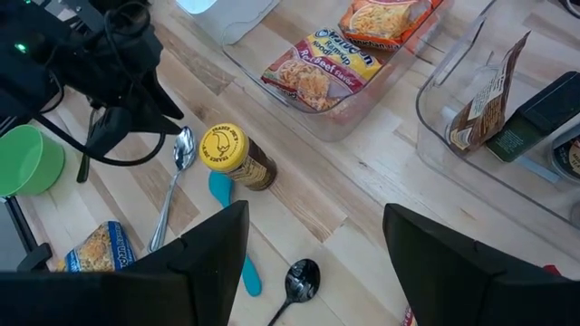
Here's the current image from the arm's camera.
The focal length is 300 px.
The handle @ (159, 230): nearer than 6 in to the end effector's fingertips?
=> No
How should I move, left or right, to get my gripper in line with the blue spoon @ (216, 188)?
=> Left
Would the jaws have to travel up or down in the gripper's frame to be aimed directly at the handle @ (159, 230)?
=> Down
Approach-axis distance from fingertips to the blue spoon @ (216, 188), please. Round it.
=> Around 25 cm
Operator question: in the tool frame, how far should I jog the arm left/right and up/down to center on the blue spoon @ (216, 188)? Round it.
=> 11 cm left / 11 cm down
